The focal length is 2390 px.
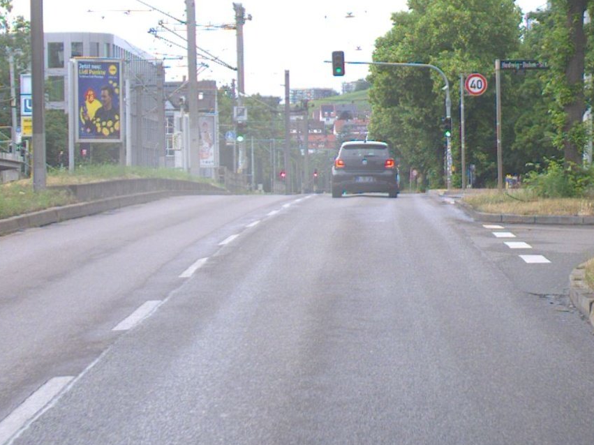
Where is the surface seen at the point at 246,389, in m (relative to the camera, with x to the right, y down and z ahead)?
(-0.28, 0.91, 13.21)

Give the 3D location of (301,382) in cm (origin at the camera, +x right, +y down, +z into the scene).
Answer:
(3, 90, 1353)

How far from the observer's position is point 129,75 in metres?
53.8

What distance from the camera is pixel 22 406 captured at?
1217 centimetres

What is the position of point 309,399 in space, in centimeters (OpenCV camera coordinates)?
(7, 93, 1266)

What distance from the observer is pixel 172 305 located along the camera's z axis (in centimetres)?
1887

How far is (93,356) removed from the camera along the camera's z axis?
48.8 feet

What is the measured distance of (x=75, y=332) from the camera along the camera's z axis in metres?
16.8

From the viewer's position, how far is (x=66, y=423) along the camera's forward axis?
38.5ft

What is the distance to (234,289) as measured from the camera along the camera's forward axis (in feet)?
67.5

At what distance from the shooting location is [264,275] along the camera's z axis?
22983 millimetres

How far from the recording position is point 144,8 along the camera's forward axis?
3080 inches
